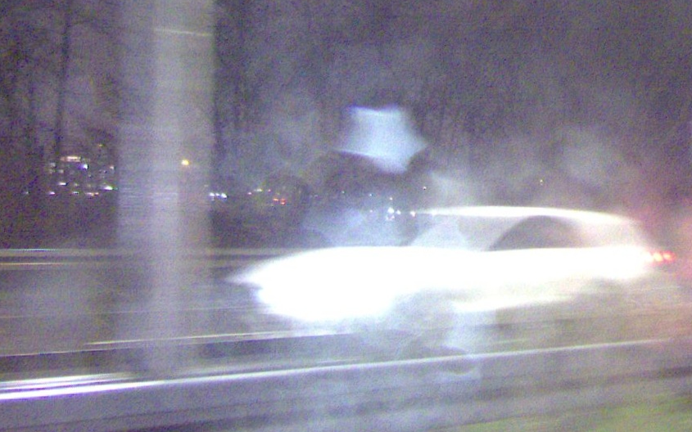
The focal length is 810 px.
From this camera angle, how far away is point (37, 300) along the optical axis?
12655 millimetres

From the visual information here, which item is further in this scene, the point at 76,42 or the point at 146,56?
the point at 76,42

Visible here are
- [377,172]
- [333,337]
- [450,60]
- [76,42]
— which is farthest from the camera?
[76,42]

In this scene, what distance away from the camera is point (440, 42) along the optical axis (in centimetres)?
3499

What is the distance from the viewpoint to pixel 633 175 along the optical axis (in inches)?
884

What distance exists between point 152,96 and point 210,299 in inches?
406

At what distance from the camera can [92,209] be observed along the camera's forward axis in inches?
812

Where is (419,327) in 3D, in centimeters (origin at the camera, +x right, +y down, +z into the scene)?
(71, 102, 774)

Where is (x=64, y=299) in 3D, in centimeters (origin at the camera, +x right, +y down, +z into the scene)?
(-392, 115, 1277)

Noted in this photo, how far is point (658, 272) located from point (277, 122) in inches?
563

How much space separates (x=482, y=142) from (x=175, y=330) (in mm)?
35186

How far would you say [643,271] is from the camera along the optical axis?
865 centimetres

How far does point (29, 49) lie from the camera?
125ft

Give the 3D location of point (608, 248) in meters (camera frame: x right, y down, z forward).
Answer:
(2.86, 0.35, 8.51)

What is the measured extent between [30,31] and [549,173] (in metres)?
24.2

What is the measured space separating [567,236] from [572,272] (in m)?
0.55

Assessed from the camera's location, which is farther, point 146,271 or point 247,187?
point 247,187

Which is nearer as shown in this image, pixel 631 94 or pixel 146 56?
pixel 146 56

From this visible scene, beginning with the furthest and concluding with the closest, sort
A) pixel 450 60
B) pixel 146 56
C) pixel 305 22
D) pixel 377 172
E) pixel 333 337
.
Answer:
pixel 305 22
pixel 450 60
pixel 377 172
pixel 333 337
pixel 146 56

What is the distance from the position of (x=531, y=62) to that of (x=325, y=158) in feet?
20.3

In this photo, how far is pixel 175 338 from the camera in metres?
9.04

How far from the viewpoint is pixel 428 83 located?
39817mm

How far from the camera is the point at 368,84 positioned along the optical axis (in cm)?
3849
